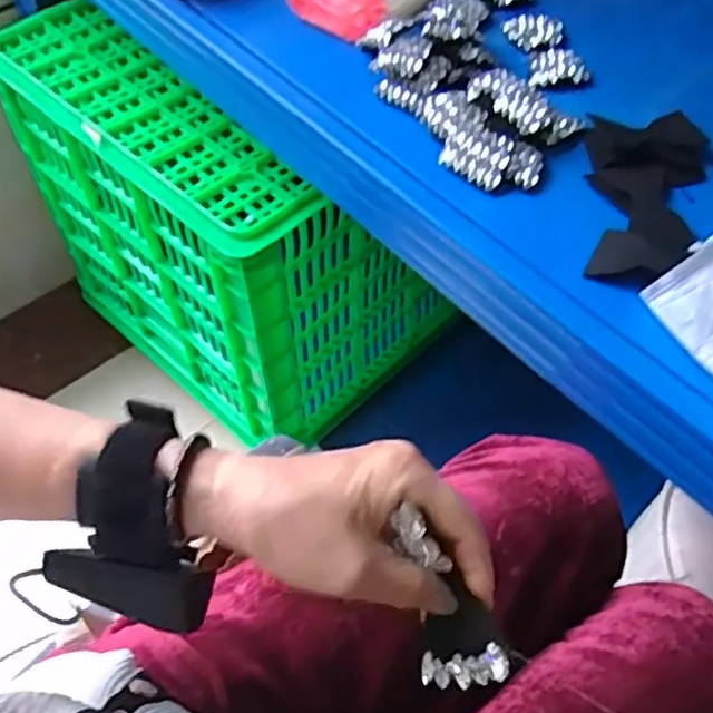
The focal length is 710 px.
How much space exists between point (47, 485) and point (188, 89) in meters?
0.627

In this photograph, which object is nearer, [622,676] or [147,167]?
[622,676]

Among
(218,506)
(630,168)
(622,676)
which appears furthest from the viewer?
(630,168)

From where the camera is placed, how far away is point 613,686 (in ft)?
1.256

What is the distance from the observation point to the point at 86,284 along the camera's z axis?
1.114 metres

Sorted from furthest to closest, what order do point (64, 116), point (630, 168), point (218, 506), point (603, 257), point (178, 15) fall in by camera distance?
1. point (64, 116)
2. point (178, 15)
3. point (630, 168)
4. point (603, 257)
5. point (218, 506)

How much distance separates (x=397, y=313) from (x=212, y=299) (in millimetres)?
294

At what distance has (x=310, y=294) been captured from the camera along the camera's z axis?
79.0 centimetres

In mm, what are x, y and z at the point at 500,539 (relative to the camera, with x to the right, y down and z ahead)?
(90, 115, 430)

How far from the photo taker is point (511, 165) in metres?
0.521

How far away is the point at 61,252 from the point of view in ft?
3.857

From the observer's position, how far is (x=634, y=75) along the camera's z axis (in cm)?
60.7

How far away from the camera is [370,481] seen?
281 millimetres

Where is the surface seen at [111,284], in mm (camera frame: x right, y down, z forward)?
(-338, -95, 1021)

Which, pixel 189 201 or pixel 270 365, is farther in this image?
pixel 270 365

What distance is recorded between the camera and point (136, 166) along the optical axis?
71.9cm

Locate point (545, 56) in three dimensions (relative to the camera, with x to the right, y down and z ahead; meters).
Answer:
(0.155, -0.242, 0.606)

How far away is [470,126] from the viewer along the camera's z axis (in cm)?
53.6

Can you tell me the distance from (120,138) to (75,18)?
0.685ft

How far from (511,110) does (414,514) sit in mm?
357

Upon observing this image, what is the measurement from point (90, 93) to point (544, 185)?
51.5 cm

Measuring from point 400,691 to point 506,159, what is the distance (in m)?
0.364

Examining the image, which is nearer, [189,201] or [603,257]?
[603,257]
